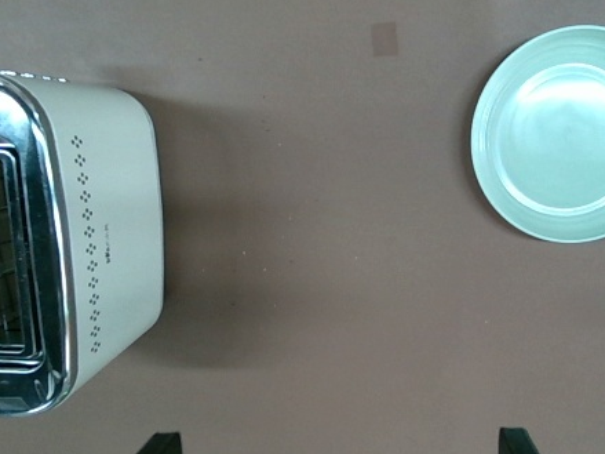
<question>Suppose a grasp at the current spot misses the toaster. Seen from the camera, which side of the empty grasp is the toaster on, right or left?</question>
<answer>left</answer>
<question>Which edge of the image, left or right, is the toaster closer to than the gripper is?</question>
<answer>left</answer>
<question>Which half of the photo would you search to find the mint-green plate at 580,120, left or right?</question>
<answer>right</answer>
